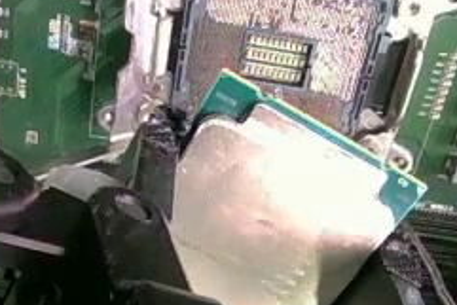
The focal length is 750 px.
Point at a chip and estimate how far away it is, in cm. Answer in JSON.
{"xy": [283, 230], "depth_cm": 14.5}
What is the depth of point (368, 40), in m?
0.221
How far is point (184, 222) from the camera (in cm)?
14.5
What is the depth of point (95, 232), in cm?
10.7
